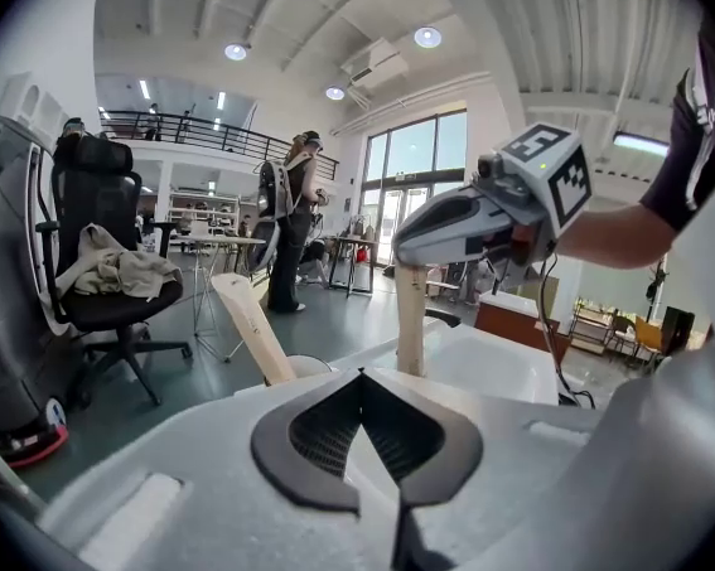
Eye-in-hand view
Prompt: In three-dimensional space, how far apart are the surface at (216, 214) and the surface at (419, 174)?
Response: 558 centimetres

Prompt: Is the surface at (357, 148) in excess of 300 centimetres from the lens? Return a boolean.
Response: true

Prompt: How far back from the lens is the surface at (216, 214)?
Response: 431 centimetres

